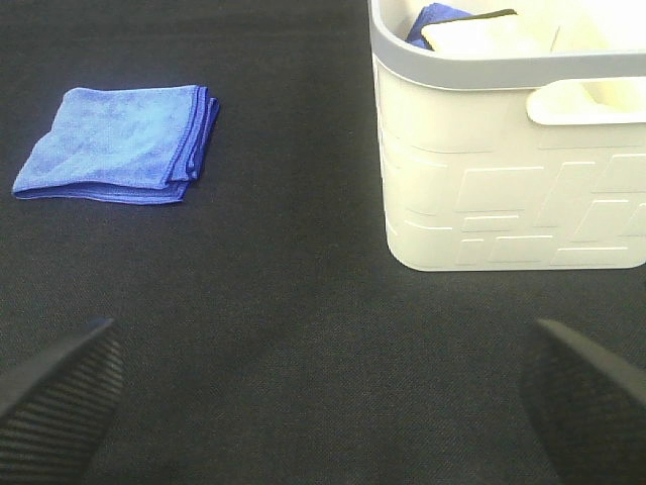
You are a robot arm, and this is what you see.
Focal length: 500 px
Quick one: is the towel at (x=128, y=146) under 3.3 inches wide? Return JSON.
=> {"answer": false}
